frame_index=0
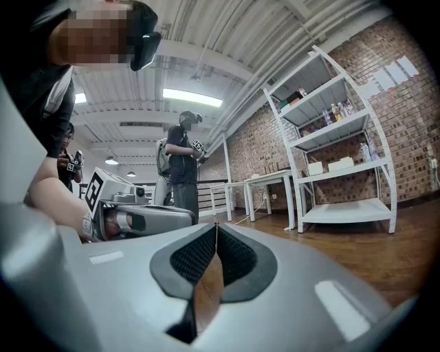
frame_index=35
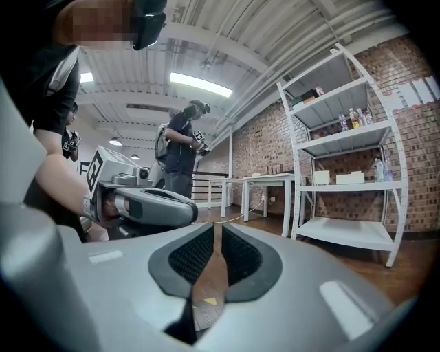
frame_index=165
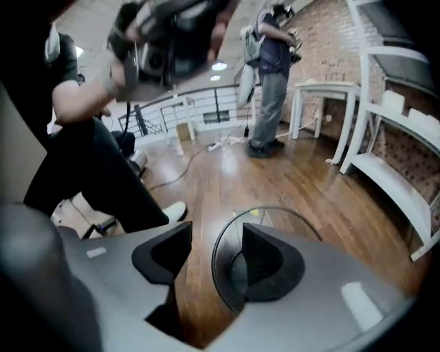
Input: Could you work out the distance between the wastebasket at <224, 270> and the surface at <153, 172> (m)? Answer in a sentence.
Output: The Euclidean distance from the wastebasket at <224, 270> to the surface at <153, 172> measures 1.07 metres.
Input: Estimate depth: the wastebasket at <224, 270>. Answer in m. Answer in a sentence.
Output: From the viewpoint of this photo, the wastebasket at <224, 270> is 0.31 metres away.
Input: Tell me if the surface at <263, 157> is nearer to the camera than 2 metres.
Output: yes
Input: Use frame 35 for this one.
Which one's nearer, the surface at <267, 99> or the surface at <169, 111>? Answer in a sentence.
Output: The nearer to the camera, of the surface at <267, 99> and the surface at <169, 111>, is the surface at <267, 99>.
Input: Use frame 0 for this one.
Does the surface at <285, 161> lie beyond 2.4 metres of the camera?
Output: no
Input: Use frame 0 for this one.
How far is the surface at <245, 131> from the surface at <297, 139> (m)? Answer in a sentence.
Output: The surface at <245, 131> and the surface at <297, 139> sit about 1.32 metres from each other.
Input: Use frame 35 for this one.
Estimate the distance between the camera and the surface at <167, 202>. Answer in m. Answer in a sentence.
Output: Relative to the camera, the surface at <167, 202> sits at a depth of 0.10 metres.
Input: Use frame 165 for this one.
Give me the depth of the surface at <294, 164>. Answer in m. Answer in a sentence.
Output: From where the picture was taken, the surface at <294, 164> is about 0.78 metres away.
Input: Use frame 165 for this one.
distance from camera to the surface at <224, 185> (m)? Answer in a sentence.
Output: The estimated depth of the surface at <224, 185> from the camera is 0.71 metres.
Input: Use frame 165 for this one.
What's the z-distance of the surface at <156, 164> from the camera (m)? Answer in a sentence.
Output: The distance between the lens and the surface at <156, 164> is 1.18 metres.
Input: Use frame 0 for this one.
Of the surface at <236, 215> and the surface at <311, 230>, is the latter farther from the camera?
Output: no
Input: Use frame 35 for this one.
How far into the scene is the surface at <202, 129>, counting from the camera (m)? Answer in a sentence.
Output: The z-distance from the camera to the surface at <202, 129> is 3.55 metres.
